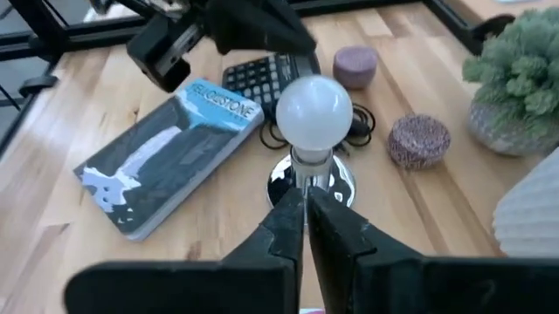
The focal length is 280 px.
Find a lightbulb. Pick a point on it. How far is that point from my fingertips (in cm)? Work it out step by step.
Where the fingertips would meet: at (305, 205), depth ~ 10.9 cm
Lightbulb: at (315, 107), depth ~ 20.1 cm
Forward = object depth - fingertip depth = 20.1 - 10.9 = 9.2 cm
Right of the fingertips ~ 1.6 cm
Down from the fingertips ~ -5.4 cm
Straight-line distance = sqrt(forward**2 + right**2 + down**2) = sqrt(9.2**2 + 1.6**2 + (-5.4)**2) = 10.8 cm
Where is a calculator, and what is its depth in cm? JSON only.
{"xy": [257, 78], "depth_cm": 41.9}
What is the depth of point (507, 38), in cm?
27.9
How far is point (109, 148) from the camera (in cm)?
37.5
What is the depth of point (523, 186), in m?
0.25
